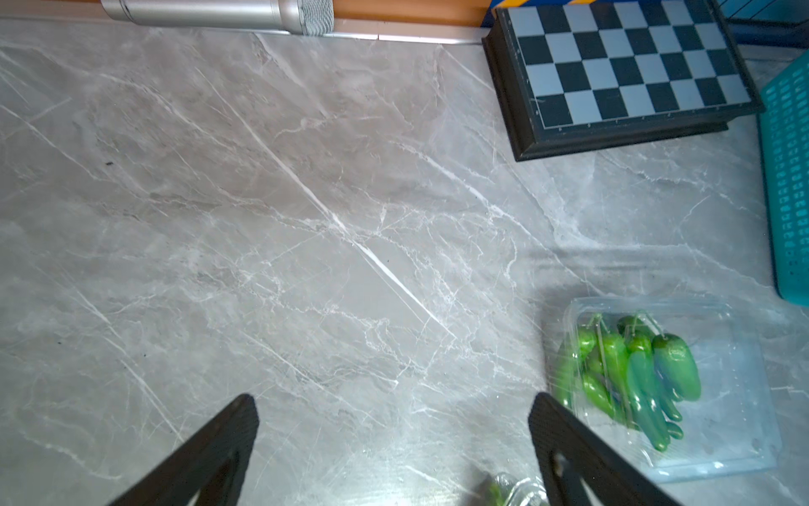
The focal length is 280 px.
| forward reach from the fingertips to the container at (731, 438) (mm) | 121 |
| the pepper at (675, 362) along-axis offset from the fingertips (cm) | 10.9 |
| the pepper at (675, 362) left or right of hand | right |
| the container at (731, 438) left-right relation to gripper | right |
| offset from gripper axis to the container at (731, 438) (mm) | right by 356, then down by 215 |
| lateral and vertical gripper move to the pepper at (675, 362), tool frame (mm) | right by 234, then down by 99 |
